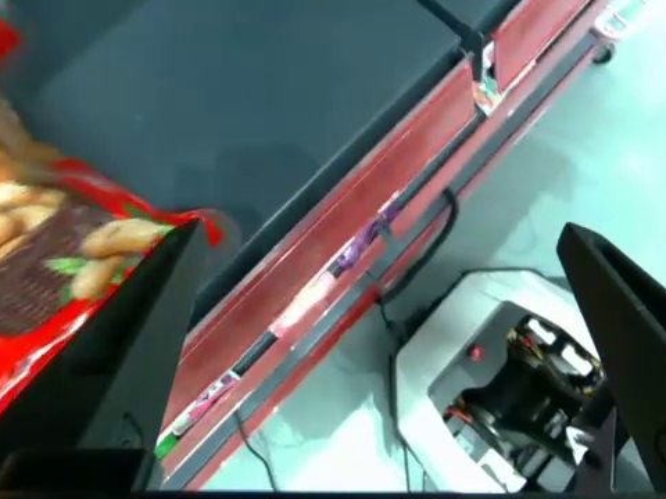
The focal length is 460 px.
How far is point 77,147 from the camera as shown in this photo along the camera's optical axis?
23.0 centimetres

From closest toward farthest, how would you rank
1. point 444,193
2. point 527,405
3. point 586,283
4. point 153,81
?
1. point 586,283
2. point 153,81
3. point 527,405
4. point 444,193

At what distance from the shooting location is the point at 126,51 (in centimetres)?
24.1

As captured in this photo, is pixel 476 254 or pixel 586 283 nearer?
pixel 586 283

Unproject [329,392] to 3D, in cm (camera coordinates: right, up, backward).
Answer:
(-0.7, -33.8, -107.7)

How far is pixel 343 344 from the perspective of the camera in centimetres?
109.4

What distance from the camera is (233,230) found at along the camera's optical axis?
21.9cm

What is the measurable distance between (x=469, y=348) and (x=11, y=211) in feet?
2.868

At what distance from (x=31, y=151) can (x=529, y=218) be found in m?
1.126

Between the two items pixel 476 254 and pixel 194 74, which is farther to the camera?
pixel 476 254

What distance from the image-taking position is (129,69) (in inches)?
9.41

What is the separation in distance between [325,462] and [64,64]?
40.31 inches

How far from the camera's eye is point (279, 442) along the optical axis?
105.9 cm

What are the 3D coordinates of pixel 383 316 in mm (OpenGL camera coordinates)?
(120, -160, -1080)

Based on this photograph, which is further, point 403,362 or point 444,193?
point 444,193

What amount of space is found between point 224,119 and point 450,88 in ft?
0.383

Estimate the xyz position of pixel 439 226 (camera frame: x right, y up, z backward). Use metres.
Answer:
(0.252, 0.053, -1.080)

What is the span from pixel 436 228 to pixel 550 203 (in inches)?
12.43

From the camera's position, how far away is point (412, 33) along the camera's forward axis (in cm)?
24.0

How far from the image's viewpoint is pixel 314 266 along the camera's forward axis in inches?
9.58

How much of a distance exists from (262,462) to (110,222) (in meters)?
0.999

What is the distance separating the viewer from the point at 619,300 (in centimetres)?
9.8

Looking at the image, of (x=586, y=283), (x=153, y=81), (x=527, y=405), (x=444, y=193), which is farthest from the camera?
(x=444, y=193)
